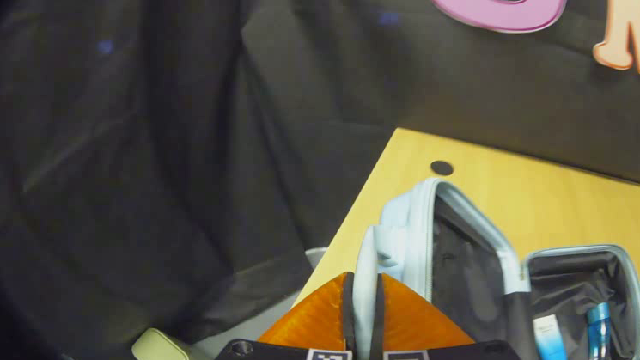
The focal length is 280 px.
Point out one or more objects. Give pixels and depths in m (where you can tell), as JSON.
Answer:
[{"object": "white-blue tube", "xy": [549, 344]}, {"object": "table", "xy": [576, 200], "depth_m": 0.393}, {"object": "suitcase lid", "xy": [460, 260], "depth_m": 0.295}, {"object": "lid handle", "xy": [364, 260]}, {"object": "pale box", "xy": [168, 356]}, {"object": "blue bottle", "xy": [598, 334]}]

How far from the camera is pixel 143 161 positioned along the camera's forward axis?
47.8 centimetres

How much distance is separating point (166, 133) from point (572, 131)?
889 millimetres

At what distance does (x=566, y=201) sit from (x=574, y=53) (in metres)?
0.352

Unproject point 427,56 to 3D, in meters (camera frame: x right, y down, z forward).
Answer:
(0.209, -0.285, 0.472)

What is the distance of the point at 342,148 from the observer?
73.7cm

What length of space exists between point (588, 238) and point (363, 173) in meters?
0.615

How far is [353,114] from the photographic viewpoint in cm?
67.5

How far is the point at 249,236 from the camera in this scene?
2.638 feet

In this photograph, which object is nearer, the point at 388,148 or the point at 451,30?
the point at 451,30

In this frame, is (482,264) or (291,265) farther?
(291,265)

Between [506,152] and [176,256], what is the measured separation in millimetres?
892

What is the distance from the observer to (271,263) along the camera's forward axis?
907mm

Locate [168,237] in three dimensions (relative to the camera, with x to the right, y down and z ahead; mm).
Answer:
(-383, 165, 602)

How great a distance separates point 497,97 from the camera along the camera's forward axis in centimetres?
46.5

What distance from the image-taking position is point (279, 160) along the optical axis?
0.777m

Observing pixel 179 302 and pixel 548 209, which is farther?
pixel 179 302

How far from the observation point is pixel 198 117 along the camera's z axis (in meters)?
0.544
